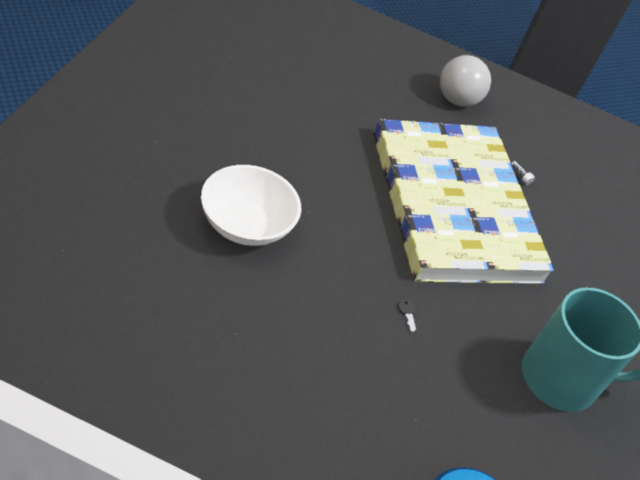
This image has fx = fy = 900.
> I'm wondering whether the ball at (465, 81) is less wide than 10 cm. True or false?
true
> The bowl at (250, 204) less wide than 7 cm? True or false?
false
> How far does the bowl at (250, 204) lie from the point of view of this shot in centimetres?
Somewhere near 99.5 cm.
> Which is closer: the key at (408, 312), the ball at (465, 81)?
That would be the key.
